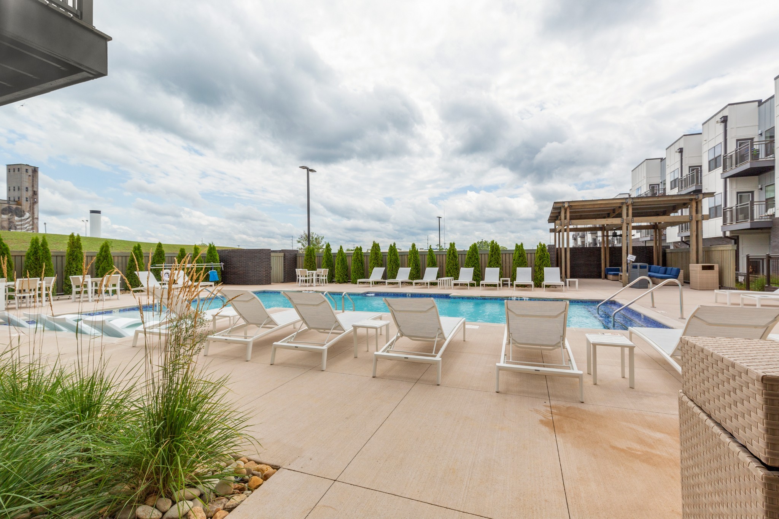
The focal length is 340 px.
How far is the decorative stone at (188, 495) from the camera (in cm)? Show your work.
Opposite edges: (172, 496), (201, 492)
True span ~ 15.3 cm
Apparent span = sqrt((201 - 172)**2 + (496 - 492)**2) = 29 px
Distance from the camera = focal length * true span / apparent span = 340 * 15.3 / 29 = 179.4 cm
